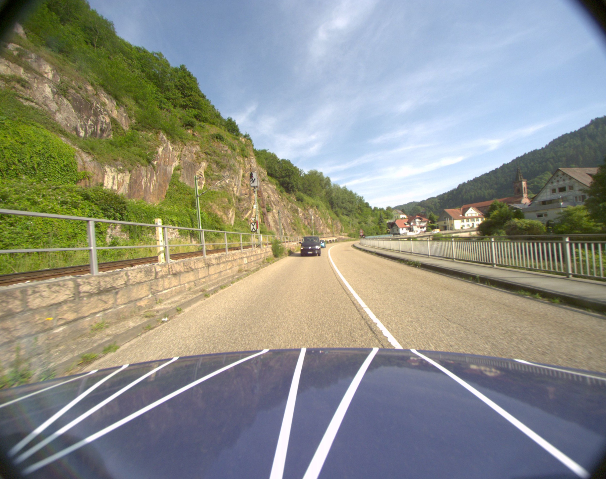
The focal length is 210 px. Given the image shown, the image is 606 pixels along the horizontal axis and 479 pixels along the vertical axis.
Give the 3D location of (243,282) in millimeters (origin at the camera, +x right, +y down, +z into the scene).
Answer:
(-2488, 1670, 8736)

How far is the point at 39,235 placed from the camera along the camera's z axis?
9.84 meters

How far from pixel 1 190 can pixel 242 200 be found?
110ft

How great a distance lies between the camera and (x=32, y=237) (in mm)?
9592

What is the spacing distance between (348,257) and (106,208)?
17566 millimetres

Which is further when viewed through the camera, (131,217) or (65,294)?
(131,217)

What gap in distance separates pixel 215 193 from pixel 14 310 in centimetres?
3500

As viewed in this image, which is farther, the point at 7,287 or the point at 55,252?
the point at 55,252

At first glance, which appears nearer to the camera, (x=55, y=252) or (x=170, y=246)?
(x=55, y=252)

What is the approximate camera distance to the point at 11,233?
9.25 meters

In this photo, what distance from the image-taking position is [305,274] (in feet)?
35.5

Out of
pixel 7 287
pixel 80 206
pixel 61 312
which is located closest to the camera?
pixel 61 312

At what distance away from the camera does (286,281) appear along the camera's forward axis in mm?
8807

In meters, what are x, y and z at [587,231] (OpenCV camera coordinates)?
(42.21, -1.57, 31.73)

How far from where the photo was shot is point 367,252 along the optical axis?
22.9 m

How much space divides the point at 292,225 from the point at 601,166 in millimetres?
57496

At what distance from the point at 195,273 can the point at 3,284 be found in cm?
497

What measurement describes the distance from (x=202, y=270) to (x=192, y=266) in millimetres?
492

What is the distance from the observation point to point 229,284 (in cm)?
814

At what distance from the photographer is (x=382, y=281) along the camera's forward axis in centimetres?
837

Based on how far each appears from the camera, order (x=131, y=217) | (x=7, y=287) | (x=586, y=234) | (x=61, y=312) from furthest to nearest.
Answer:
1. (x=586, y=234)
2. (x=131, y=217)
3. (x=7, y=287)
4. (x=61, y=312)

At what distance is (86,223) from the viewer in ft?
39.6

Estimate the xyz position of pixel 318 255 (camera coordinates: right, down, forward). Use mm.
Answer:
(1505, 1417, 22898)
